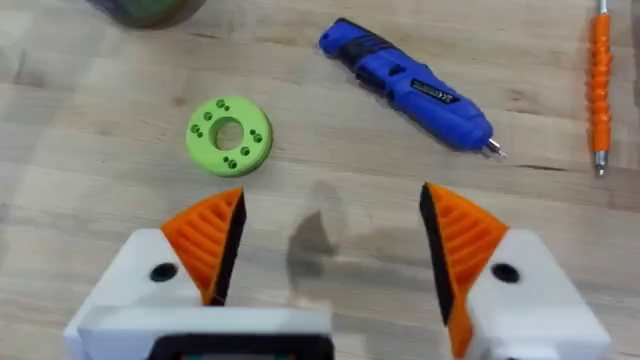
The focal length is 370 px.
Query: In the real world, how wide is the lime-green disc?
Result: 9.1 cm.
